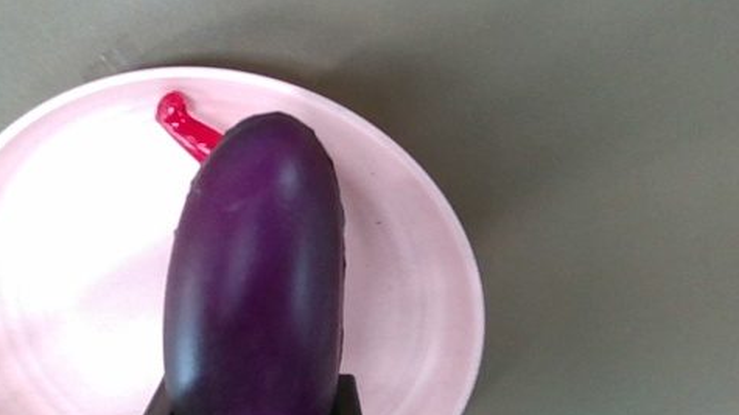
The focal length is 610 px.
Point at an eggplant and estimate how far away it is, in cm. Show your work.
Location: (257, 265)
Edge pixels: (163, 326), (341, 332)
Apparent size = sqrt((341 - 163)^2 + (332 - 326)^2) = 178 px
True size ≈ 3.8 cm
Depth = focal length * true size / apparent size = 610 * 3.8 / 178 = 13.0 cm
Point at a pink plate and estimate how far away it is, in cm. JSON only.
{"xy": [50, 257], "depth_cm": 22.6}
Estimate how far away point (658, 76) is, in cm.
21.1
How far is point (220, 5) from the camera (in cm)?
20.6
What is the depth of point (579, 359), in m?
0.252
